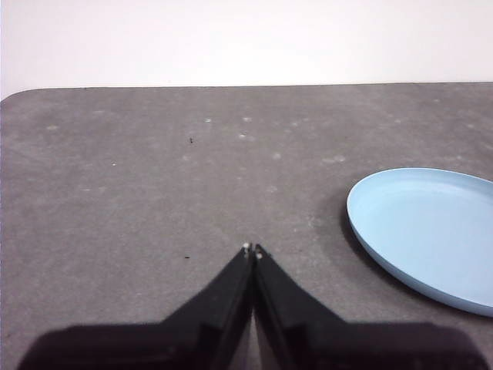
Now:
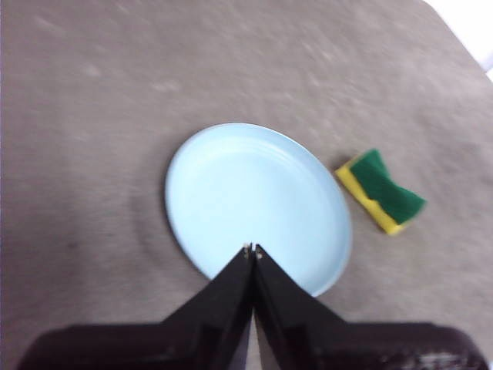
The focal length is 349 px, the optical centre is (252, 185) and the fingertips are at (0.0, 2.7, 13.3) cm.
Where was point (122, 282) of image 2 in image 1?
[315, 285]
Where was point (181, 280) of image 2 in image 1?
[375, 291]
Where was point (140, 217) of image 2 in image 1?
[326, 240]
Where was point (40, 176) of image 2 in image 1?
[243, 212]
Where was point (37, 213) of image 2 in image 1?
[241, 233]
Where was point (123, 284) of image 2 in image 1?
[316, 287]
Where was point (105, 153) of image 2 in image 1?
[291, 199]
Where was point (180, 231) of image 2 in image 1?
[373, 248]
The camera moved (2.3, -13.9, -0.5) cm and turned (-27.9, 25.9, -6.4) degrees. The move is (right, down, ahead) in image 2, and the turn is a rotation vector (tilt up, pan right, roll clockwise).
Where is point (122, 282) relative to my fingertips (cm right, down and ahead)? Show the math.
Match in image 1: (315, 285)
Lens distortion: small
With the camera's turn undone = (315, 285) rotated by (27.9, -25.9, 6.4) degrees = (150, 106)
Disparity in y = 106 - 282 = -176 px
Pixels from centre = 106 - 185 = -79 px
Depth = (focal length × move down - pixels from centre × move ahead) / disparity = (349 × (-13.9) - (-79) × (-0.5)) / (-176) = (-4851.1 - 39.5) / (-176) = -4890.6 / (-176) = 27.8 cm
Right of the camera = (x - centre x) × depth / focal length = (122 - 252) × 27.8 / 349 = -10.4 cm
Down from the camera = (y - centre y) × depth / focal length = (282 - 185) × 27.8 / 349 = 7.7 cm
From the fingertips = (right, down, depth) - fingertips = (-10.4, 7.7, 27.8) - (0.0, 2.7, 13.3) = (-10.4, 5.0, 14.5) cm
Would the fingertips close on that exact spot? no
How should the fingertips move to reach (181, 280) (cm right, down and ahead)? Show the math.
Match in image 1: (375, 291)
Lens distortion: small
With the camera's turn undone = (375, 291) rotated by (27.9, -25.9, 6.4) degrees = (206, 117)
Disparity in y = 117 - 280 = -163 px
Pixels from centre = 117 - 185 = -68 px
Depth = (focal length × move down - pixels from centre × move ahead) / disparity = (349 × (-13.9) - (-68) × (-0.5)) / (-163) = (-4851.1 - 34) / (-163) = -4885.1 / (-163) = 30.0 cm
Right of the camera = (x - centre x) × depth / focal length = (181 - 252) × 30.0 / 349 = -6.1 cm
Down from the camera = (y - centre y) × depth / focal length = (280 - 185) × 30.0 / 349 = 8.2 cm
From the fingertips = (right, down, depth) - fingertips = (-6.1, 8.2, 30.0) - (0.0, 2.7, 13.3) = (-6.1, 5.5, 16.7) cm
Would the fingertips close on that exact spot? no
